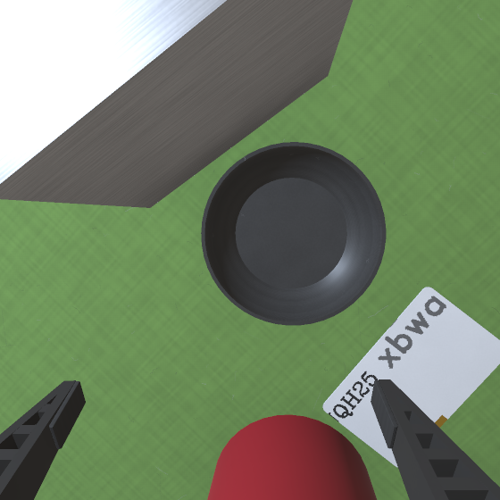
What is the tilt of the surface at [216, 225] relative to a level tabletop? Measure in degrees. 54
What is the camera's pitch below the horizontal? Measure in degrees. 83
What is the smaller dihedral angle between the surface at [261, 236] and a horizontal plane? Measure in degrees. 0
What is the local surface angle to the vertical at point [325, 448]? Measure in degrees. 0
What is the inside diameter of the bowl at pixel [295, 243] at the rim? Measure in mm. 81
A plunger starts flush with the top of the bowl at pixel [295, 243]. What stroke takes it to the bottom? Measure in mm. 17
